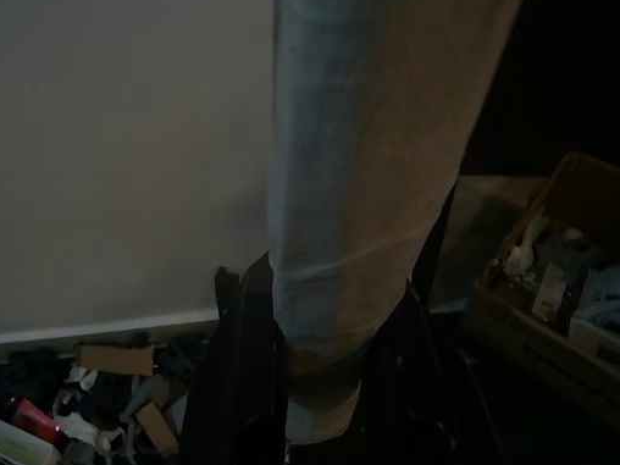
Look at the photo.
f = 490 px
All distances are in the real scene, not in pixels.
what is distance between pixel (122, 400) and pixel (555, 316)
Round it. Use a full sentence.
In the real scene, pixel (122, 400) and pixel (555, 316) are separated by 0.57 m, point to point.
In this picture, how far from the camera is pixel (419, 217)? Round it. Use a full sentence.
Pixel (419, 217) has a depth from the camera of 0.06 m.
Find the distance between pixel (122, 400) and the camera. Round it. Use a full sentence.
In this image, the depth of pixel (122, 400) is roughly 0.63 m.
